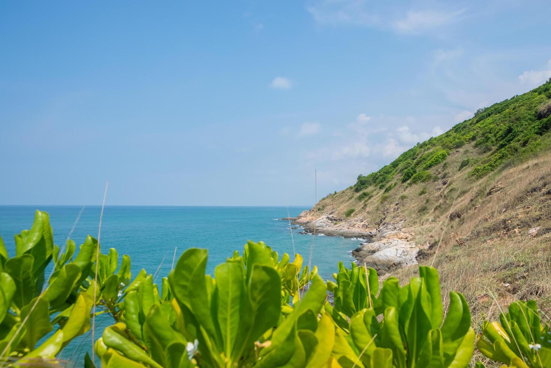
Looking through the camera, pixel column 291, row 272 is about 27 inches away.
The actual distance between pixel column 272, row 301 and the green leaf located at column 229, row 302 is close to 2 inches.
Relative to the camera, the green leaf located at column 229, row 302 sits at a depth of 20 inches.
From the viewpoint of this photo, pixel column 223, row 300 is 20 inches away.
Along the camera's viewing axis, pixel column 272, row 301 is 20 inches out.
